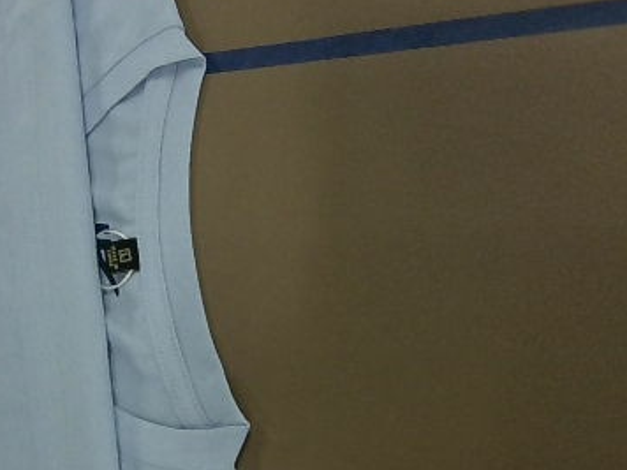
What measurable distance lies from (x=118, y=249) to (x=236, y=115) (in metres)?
0.077

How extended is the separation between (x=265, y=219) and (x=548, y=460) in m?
0.140

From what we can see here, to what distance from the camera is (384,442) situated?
0.295m

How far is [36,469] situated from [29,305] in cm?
7.2

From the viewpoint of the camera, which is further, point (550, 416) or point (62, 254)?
point (62, 254)

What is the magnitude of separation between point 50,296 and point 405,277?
0.516ft

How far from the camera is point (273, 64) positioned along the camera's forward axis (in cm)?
34.9

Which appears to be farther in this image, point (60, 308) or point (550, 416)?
point (60, 308)

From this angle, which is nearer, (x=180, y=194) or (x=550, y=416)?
(x=550, y=416)

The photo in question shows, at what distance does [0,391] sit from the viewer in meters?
0.349

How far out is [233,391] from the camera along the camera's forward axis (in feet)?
1.043

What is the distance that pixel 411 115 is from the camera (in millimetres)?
325

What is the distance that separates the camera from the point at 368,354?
30.6 centimetres

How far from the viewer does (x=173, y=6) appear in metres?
0.373

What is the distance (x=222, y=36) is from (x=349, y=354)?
152mm

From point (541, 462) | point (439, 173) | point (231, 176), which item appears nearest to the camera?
point (541, 462)

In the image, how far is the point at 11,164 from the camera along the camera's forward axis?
1.242 feet

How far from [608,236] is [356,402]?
105mm

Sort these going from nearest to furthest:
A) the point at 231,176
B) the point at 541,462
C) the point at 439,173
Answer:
the point at 541,462 < the point at 439,173 < the point at 231,176

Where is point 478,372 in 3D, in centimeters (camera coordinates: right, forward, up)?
(5.8, 29.2, -4.9)

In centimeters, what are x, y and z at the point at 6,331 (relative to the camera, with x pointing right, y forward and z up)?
(-13.9, 35.5, -4.3)

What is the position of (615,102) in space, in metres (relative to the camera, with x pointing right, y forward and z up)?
(0.105, 0.302, 0.046)

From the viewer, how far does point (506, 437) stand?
0.284m
